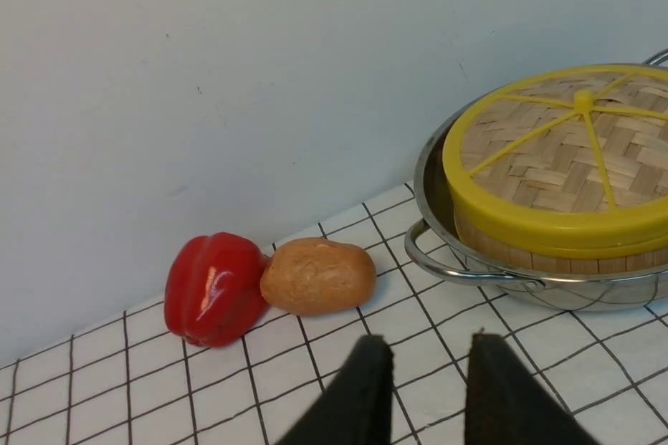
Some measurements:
is the brown potato less than 4.2 centimeters across
Yes or no?
Answer:
No.
Would you say the red bell pepper is wider than 10 centimeters? Yes or no?
Answer:
No.
right or left: where does the woven lid have to go to get to the brown potato?
Answer:
left
